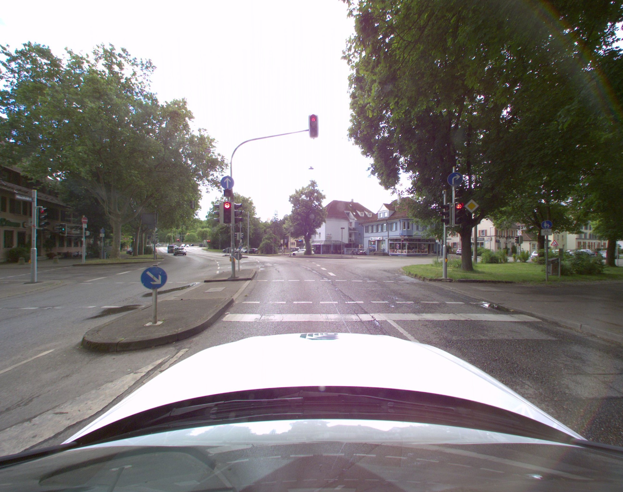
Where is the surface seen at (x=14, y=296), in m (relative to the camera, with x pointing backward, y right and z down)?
(-7.49, -9.70, 1.64)

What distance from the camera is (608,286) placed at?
9.55 meters

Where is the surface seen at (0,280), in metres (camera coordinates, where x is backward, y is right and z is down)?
(-11.55, -15.64, 1.77)

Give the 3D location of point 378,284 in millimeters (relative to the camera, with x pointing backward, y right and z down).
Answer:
(-9331, 2524, 1591)

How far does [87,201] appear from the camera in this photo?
79.2 feet

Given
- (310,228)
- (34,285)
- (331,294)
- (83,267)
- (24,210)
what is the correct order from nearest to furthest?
(331,294) → (34,285) → (83,267) → (24,210) → (310,228)

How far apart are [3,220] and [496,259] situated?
47546 millimetres

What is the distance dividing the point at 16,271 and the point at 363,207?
61658mm

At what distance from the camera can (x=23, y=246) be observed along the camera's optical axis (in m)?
22.9

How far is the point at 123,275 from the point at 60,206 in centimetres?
2642

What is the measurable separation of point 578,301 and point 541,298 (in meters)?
0.76

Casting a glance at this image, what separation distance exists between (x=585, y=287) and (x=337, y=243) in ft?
157

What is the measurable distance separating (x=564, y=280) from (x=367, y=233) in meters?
42.4

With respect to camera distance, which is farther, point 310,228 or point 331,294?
point 310,228

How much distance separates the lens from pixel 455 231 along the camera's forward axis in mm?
13283

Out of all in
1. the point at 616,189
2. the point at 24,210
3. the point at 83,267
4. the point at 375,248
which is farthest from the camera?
the point at 375,248

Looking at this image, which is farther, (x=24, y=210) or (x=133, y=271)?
(x=24, y=210)

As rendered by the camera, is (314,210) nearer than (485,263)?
No

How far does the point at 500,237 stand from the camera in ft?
161

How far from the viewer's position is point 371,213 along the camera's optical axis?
6347 centimetres

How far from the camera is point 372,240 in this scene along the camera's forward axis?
171 ft

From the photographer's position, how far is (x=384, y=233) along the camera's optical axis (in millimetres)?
48401

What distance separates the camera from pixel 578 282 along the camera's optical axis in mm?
10902
